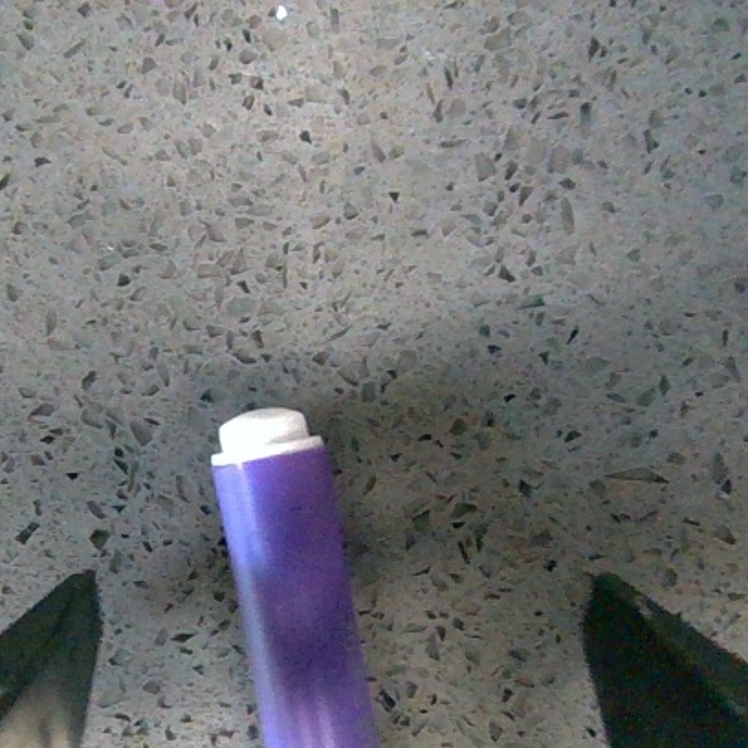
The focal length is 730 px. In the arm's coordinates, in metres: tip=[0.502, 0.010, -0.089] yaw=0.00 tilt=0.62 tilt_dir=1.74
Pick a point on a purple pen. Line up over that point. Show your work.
Purple pen: at (297, 644)
Spot straight below the gripper: (331, 604)
Gap right in the picture ≈ -0.005 m
Gap up in the picture ≈ -0.005 m
Picture right, in the arm's axes = (cos(yaw), sin(yaw)) = (cos(0.00), sin(0.00)) = (1.000, 0.000)
Picture up, in the arm's axes = (-sin(yaw), cos(yaw)) = (0.000, 1.000)
Move = gap right * picture right + gap up * picture up = -0.005 * (1.000, 0.000) + (-0.005) * (0.000, 1.000) = (-0.005, -0.005) m
Goal = tip + move = (0.502, 0.010) + (-0.005, -0.005) = (0.497, 0.005) m
Distance to move = sqrt((-0.005)^2 + (-0.005)^2) = 0.007 m
Lined up before the move (within 0.02 m)? 0.007 < 0.02, so yes
